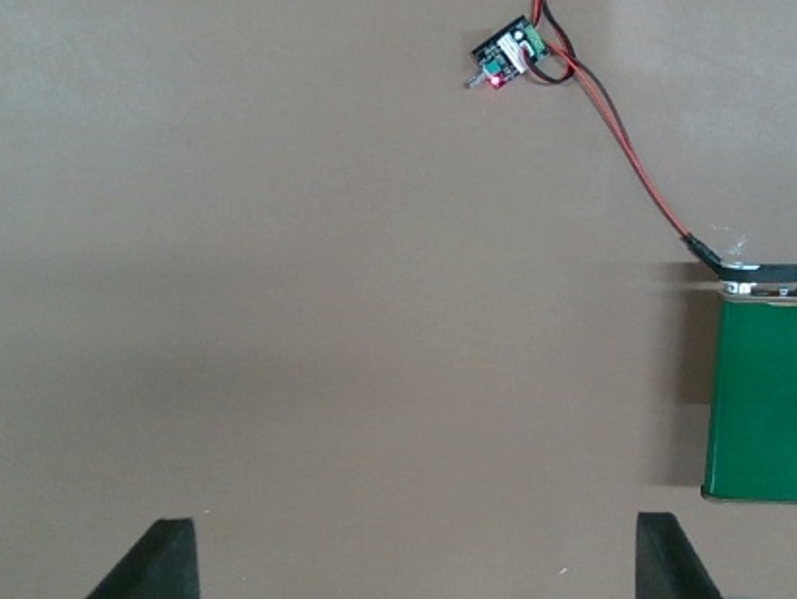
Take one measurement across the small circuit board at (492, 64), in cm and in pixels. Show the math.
Real span ≈ 6.4 cm
Opposite edges: (468, 82), (538, 33)
Apparent span = √((538 − 468)² + (82 − 33)²) = 85 px
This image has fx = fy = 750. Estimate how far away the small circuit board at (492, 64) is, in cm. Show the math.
Depth = focal length × real span / apparent span = 750 × 6.4 / 85 = 56.5 cm
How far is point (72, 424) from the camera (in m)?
0.610
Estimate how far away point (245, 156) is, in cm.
58.4
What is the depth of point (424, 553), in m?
0.630
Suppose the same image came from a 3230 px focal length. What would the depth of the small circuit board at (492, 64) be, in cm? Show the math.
Depth = focal length × real span / apparent span = 3230 × 6.4 / 85 = 243.2 cm
